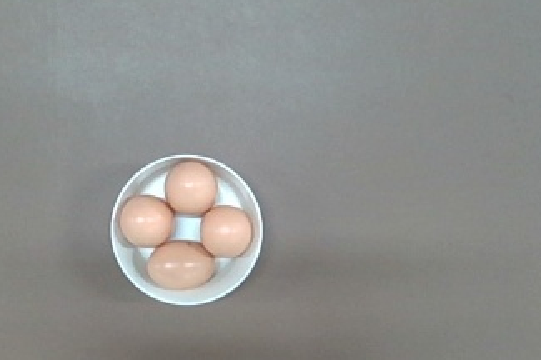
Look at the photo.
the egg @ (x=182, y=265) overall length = 5.4cm
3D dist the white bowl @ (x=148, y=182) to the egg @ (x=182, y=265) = 7.4cm
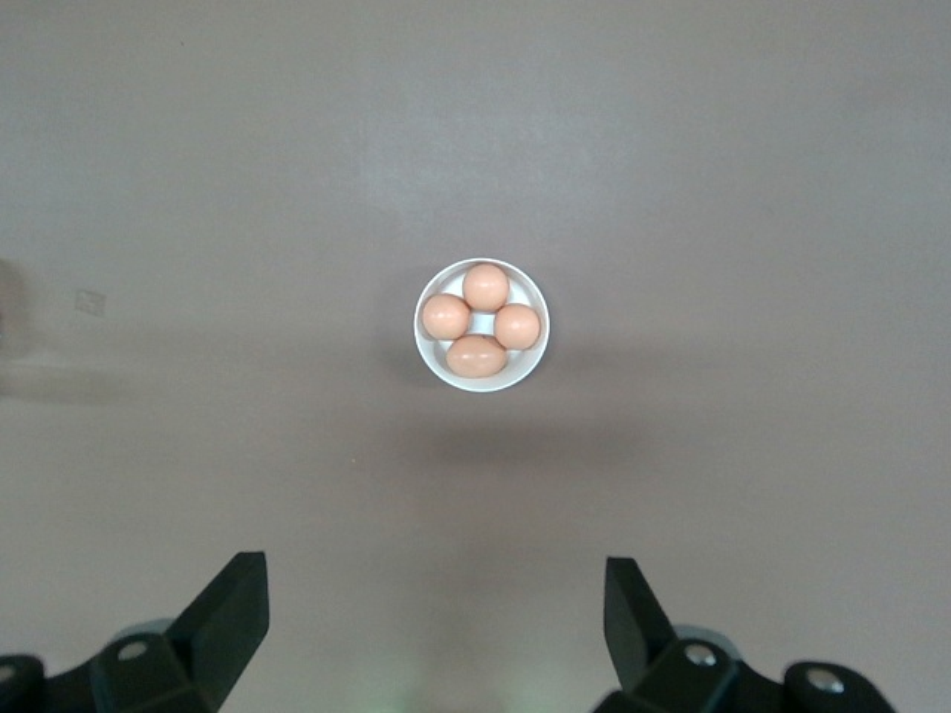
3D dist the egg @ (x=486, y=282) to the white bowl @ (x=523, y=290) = 4.4cm
